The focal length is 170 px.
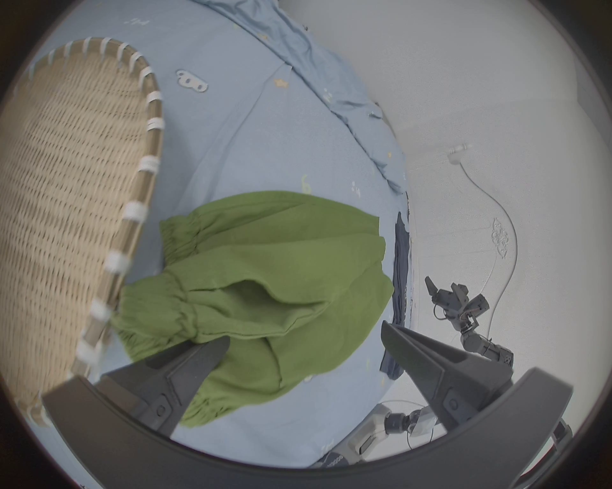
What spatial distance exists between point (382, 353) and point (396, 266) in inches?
13.08

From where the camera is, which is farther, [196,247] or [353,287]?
[353,287]

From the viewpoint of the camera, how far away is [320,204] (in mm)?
280

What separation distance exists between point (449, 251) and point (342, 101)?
933 mm

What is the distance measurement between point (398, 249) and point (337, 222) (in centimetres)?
46.9

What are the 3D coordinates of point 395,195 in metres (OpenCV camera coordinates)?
(0.465, -0.259, 0.777)

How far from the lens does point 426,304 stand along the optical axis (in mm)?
779

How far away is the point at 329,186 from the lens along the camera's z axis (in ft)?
1.051

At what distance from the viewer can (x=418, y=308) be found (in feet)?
2.643

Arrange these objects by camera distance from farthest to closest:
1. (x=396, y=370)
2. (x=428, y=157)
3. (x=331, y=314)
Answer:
(x=428, y=157) → (x=396, y=370) → (x=331, y=314)

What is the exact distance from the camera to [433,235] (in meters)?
0.856

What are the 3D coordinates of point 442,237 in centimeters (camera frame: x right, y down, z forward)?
(81.4, -4.6, 81.3)

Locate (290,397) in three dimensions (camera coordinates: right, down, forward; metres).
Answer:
(-0.022, 0.225, 0.189)

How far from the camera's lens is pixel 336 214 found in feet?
1.014

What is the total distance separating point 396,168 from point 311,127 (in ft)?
1.781

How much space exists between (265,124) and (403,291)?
0.758 meters

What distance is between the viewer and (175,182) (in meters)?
0.127

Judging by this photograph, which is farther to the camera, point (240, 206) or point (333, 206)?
point (333, 206)

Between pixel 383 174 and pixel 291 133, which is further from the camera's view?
pixel 383 174

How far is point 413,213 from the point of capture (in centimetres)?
98.3

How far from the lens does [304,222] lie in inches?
9.43

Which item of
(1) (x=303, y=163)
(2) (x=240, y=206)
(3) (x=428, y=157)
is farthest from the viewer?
(3) (x=428, y=157)

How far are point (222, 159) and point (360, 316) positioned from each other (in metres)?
0.330
